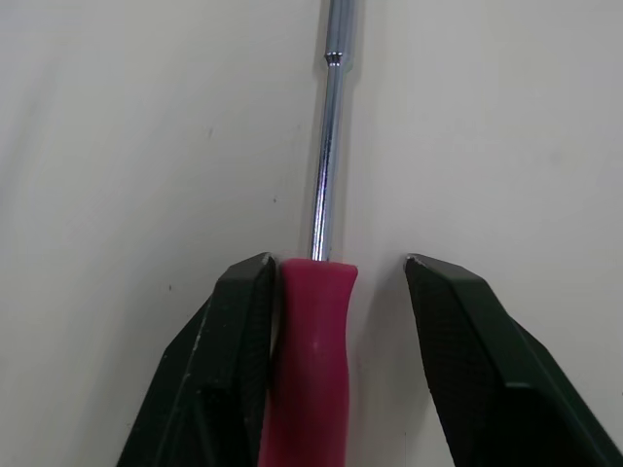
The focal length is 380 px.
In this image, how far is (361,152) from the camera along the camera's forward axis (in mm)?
104

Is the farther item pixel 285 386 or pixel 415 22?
pixel 415 22

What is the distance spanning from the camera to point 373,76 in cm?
10.8

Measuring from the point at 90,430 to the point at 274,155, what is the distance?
83mm

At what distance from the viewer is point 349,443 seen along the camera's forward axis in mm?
89

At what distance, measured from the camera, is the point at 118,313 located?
0.096 meters

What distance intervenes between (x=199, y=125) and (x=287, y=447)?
0.085 metres

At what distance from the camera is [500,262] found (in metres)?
0.100

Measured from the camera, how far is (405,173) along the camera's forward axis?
0.104 meters

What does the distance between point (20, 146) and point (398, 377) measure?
0.117m

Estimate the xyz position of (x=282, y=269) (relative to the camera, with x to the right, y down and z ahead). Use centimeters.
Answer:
(-0.8, 0.9, 9.9)

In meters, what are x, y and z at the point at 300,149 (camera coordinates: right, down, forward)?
(-0.003, -0.024, 0.104)

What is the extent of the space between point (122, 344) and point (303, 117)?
0.250 feet

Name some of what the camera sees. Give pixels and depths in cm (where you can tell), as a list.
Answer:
- bench (146, 116)
- screwdriver (309, 320): 9.2 cm

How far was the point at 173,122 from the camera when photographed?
0.343 ft

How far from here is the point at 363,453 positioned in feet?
0.292
